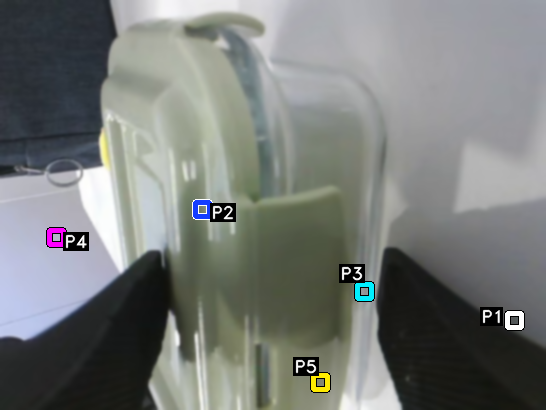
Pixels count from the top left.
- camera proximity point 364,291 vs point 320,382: Point 320,382.
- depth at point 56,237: 115.0 cm.
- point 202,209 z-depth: 9.1 cm.
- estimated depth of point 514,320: 9.8 cm.
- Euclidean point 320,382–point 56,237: 121.0 cm.
